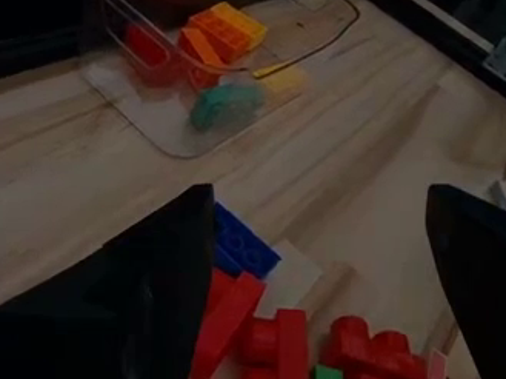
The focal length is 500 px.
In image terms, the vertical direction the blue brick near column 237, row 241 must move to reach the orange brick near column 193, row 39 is up.
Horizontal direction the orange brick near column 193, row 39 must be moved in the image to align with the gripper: right.
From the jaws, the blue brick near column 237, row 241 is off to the left as seen in the photo.
